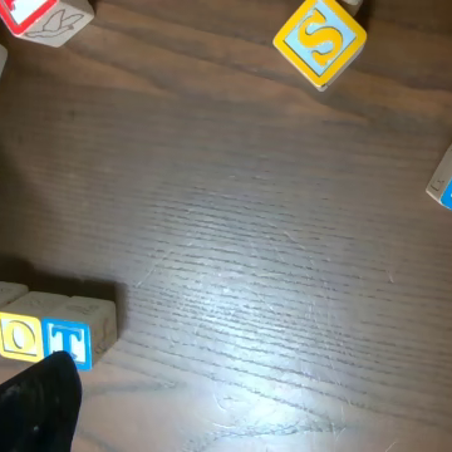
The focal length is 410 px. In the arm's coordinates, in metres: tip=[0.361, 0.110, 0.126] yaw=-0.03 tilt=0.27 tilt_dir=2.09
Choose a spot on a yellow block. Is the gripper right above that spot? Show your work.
Yellow block: pixel (19, 340)
Where the gripper would land: (307, 240)
Error right in the image ~ -0.163 m
Error up in the image ~ -0.061 m
Image right, in the arm's axes = (cos(yaw), sin(yaw)) = (cos(-0.03), sin(-0.03)) = (1.000, -0.030)
Image up, in the arm's axes = (-sin(yaw), cos(yaw)) = (0.030, 1.000)
Move = error right * image right + error up * image up = -0.163 * (1.000, -0.030) + (-0.061) * (0.030, 1.000) = (-0.165, -0.056) m
Goal = tip + move = (0.361, 0.110) + (-0.165, -0.056) = (0.196, 0.054) m
Distance to move = sqrt((-0.165)**2 + (-0.056)**2) = 0.174 m
Lined up (within 0.02 m)? 0.174 >= 0.02, so no
